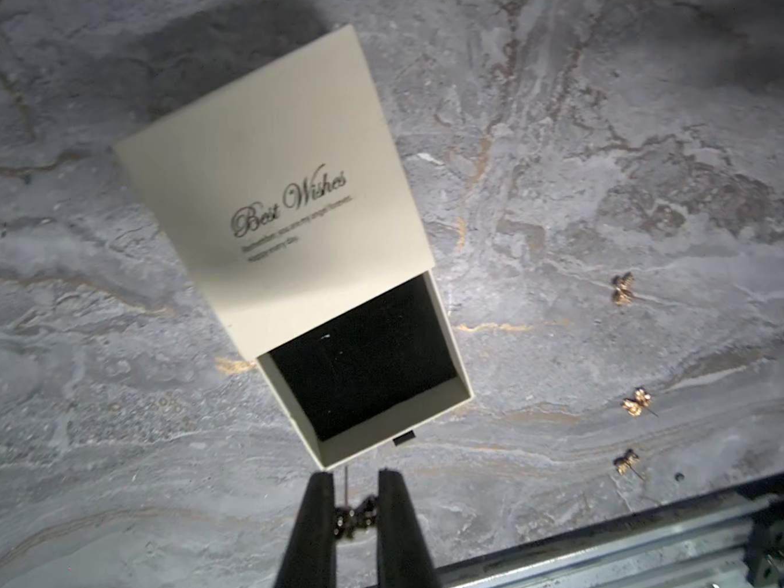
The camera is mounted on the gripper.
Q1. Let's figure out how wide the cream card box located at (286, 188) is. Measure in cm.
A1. 7.7 cm

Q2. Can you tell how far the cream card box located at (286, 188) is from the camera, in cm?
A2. 12.5 cm

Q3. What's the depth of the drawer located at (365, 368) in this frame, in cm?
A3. 17.0 cm

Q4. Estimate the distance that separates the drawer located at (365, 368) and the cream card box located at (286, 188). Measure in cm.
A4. 8.2 cm

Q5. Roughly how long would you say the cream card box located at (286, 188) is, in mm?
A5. 146 mm

